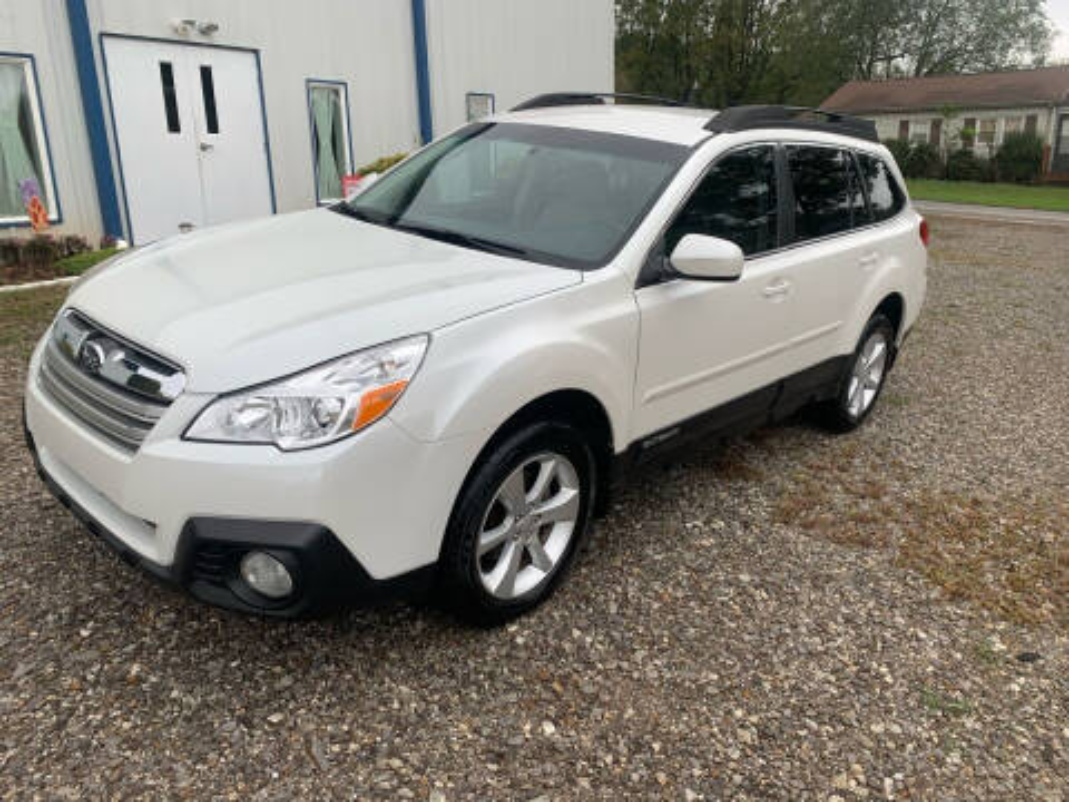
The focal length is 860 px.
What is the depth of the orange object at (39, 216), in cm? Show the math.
Endpoints: (33, 195), (43, 232)
True span ~ 37.9 cm
Span in the image = sqrt((43 - 33)**2 + (232 - 195)**2) = 38 px
Distance from the camera = focal length * true span / span in the image = 860 * 37.9 / 38 = 857.7 cm
